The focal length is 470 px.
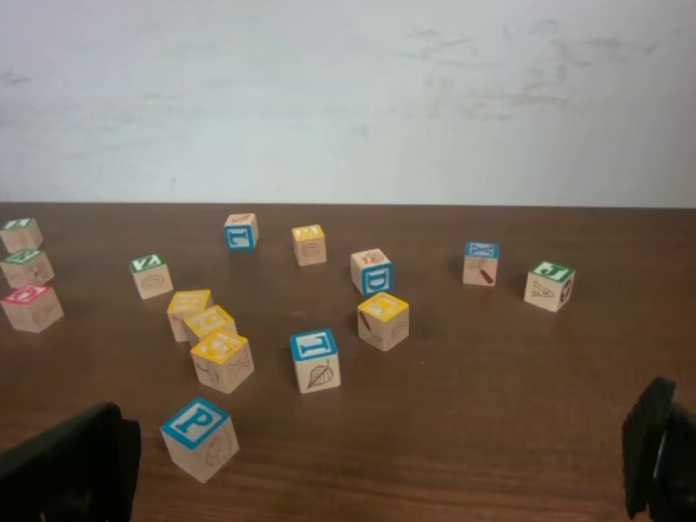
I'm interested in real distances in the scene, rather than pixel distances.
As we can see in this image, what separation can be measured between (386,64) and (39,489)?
21.42 inches

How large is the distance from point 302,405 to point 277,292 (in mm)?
149

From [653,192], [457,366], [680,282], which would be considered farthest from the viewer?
[653,192]

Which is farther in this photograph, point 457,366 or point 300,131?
point 300,131

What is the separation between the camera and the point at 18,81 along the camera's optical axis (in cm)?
62.0

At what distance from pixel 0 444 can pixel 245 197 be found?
411mm

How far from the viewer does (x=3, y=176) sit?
69.9 centimetres

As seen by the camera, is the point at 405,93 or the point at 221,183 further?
the point at 221,183

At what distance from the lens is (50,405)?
342 mm

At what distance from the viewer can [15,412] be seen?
33.8 centimetres

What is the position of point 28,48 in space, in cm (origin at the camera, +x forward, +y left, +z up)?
(59.5, 40.3, 26.8)

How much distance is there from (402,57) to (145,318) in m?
0.389

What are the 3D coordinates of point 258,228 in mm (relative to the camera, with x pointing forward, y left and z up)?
(585, 110, 40)

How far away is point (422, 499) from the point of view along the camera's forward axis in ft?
0.854

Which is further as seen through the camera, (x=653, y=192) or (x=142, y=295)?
(x=653, y=192)

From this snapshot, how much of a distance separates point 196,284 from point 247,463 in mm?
229

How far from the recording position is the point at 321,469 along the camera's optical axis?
0.281m

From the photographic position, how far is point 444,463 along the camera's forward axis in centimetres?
28.0

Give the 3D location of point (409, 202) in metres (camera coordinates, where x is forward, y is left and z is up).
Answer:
(0.622, -0.082, 0.078)

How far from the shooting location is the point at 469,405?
1.042 feet

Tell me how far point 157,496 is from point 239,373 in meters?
0.096

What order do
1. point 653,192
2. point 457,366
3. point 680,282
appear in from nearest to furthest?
point 457,366 → point 680,282 → point 653,192

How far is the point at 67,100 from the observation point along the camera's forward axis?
622 mm
